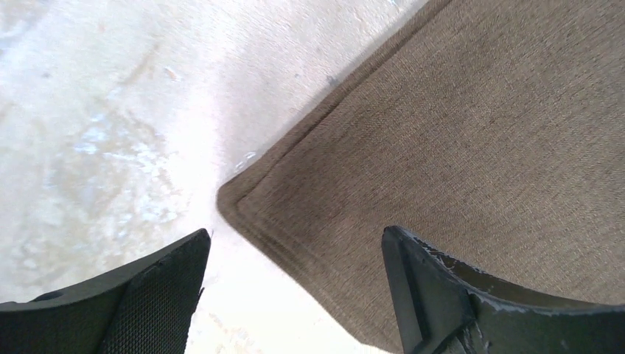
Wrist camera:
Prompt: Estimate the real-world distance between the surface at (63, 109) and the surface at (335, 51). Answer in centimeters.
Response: 16.2 centimeters

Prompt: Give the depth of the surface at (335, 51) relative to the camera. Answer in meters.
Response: 0.175 meters

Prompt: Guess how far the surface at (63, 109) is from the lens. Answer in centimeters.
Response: 18.4 centimeters

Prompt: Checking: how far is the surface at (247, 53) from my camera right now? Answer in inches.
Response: 6.9 inches

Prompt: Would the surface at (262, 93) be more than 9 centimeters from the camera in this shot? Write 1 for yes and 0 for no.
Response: 1

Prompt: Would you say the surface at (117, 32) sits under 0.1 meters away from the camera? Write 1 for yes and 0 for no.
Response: 0

